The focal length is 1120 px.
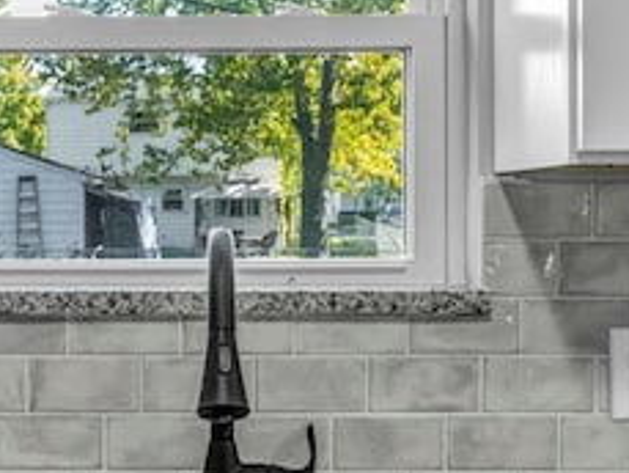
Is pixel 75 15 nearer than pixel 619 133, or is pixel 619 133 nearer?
pixel 619 133

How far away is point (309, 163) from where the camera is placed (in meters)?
1.60

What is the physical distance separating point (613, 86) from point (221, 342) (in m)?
0.52

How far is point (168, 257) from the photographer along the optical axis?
1.58 metres

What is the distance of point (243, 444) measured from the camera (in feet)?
4.85

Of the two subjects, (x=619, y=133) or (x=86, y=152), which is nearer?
(x=619, y=133)

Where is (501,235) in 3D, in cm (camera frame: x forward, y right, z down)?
(151, 25, 0)

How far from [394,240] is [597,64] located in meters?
0.50

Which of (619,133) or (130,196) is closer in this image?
(619,133)

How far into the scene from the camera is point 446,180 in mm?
1583

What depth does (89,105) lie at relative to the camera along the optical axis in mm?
1574

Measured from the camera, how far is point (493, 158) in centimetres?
151

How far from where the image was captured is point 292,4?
63.1 inches

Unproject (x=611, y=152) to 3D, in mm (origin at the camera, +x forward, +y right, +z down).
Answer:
(1181, 303, -86)

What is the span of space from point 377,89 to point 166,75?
302 mm

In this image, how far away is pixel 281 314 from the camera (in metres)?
1.48

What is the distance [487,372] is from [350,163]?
0.35m

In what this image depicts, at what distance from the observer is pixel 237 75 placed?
5.20 ft

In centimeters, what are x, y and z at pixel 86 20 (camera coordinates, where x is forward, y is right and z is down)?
(154, -32, -30)

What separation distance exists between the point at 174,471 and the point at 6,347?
276 millimetres

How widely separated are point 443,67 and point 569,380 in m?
0.46
